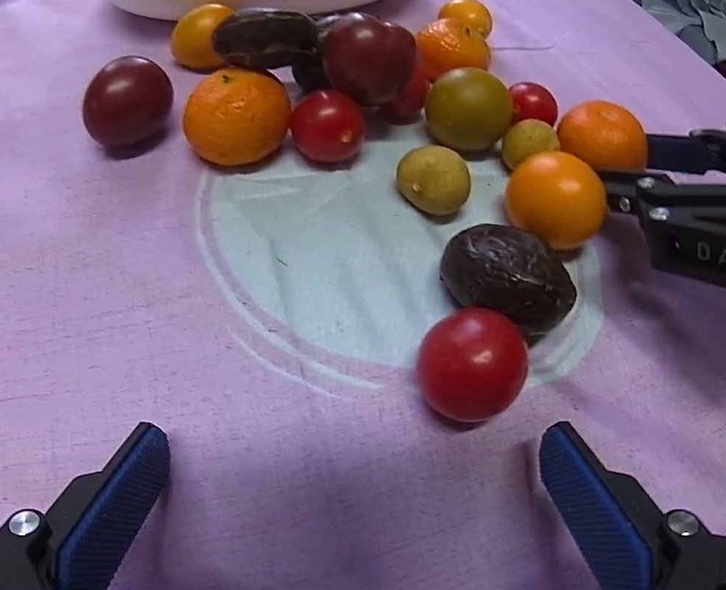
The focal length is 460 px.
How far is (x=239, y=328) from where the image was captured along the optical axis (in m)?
0.135

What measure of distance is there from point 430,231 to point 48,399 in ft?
0.468

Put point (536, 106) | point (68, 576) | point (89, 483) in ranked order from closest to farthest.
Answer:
point (68, 576)
point (89, 483)
point (536, 106)

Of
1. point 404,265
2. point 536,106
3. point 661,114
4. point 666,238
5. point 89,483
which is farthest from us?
point 661,114

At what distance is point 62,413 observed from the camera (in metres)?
0.111

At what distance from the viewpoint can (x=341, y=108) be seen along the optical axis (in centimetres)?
16.3

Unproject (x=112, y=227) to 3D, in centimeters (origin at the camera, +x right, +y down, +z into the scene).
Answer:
(-9.3, -2.6, 15.0)

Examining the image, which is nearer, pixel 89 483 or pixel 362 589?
pixel 89 483

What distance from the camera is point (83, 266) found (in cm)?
13.9

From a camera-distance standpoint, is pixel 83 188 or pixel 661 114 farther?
pixel 661 114

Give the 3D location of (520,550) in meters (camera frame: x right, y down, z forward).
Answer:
(0.044, 0.070, 0.106)

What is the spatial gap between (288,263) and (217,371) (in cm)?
4.4

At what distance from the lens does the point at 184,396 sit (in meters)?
0.121

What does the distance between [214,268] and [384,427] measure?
75 millimetres

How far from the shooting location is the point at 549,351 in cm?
14.1

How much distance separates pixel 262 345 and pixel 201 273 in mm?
34

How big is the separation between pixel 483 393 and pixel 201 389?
0.077 m

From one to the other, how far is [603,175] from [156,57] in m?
0.241

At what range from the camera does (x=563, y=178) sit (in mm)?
146

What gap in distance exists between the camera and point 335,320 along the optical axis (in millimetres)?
139

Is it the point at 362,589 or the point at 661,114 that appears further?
the point at 661,114

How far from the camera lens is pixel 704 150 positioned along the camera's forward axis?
156 mm

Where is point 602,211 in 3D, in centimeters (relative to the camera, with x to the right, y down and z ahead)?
(8.8, -3.1, 14.8)
